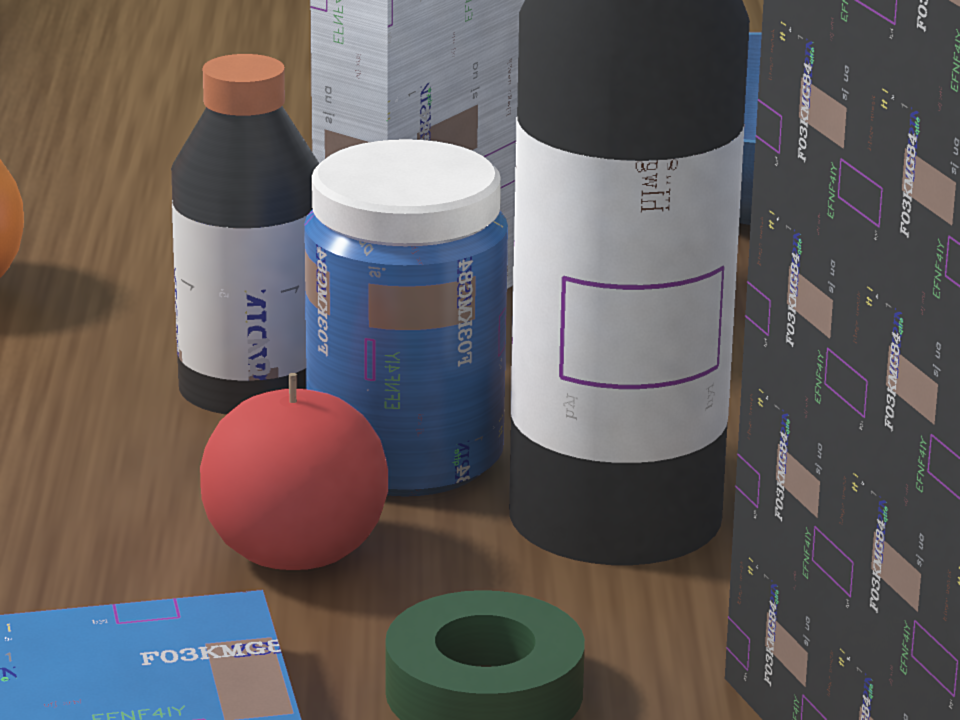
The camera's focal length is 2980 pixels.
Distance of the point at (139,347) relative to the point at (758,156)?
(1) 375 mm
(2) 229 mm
1
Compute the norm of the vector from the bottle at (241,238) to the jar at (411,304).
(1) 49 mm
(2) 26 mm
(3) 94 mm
3
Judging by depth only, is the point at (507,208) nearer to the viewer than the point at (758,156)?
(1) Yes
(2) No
2
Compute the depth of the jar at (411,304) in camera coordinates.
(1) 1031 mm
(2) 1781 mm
1
